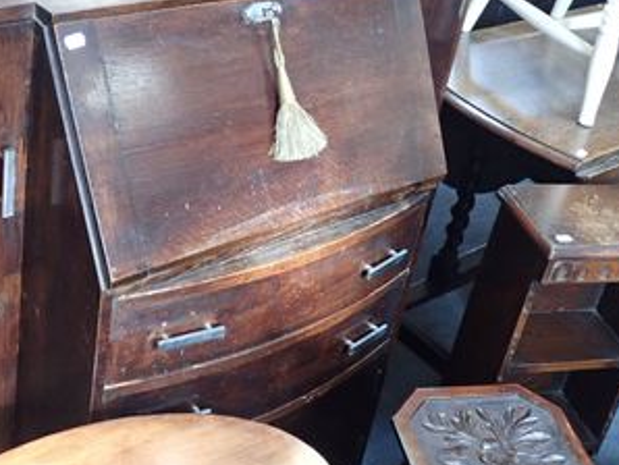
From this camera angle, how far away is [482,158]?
184 centimetres

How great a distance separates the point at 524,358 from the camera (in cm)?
156

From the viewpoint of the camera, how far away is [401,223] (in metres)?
1.37

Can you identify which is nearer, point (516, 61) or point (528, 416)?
point (528, 416)

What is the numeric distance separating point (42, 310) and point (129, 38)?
0.35 m

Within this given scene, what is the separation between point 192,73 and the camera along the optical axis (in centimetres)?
111

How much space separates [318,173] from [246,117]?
0.12m

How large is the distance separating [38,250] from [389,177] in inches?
17.3

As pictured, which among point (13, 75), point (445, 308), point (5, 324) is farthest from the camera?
point (445, 308)

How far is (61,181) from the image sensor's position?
1083mm

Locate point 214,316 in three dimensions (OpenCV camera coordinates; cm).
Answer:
(-11, 10, 120)

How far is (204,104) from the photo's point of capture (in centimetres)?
112

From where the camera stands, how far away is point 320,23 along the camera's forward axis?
1.22m

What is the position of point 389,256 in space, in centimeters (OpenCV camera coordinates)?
(11, 3, 139)

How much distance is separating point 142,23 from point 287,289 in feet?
1.23

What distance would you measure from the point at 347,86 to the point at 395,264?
290 mm

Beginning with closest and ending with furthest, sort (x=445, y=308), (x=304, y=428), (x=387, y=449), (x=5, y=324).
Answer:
(x=5, y=324)
(x=304, y=428)
(x=387, y=449)
(x=445, y=308)

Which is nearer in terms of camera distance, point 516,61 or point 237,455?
point 237,455

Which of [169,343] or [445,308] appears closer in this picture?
[169,343]

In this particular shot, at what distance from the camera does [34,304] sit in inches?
48.3

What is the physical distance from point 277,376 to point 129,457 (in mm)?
312

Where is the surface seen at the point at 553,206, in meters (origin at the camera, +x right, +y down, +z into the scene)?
(0.36, -0.04, 1.49)

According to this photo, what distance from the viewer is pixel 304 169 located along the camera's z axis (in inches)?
47.8
